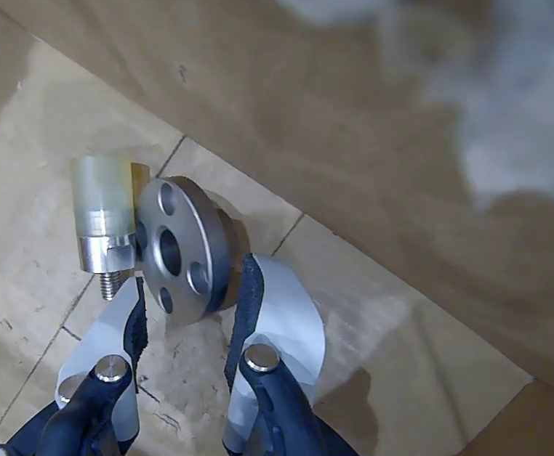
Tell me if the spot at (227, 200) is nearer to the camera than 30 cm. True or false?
False
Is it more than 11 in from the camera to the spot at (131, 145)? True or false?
True
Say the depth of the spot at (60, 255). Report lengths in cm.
Around 64.3 cm
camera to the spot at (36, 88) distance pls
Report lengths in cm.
Around 65.0 cm
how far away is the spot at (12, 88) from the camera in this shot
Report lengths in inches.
Around 25.6 in
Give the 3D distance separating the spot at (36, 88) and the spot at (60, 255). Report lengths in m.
Around 0.347 m
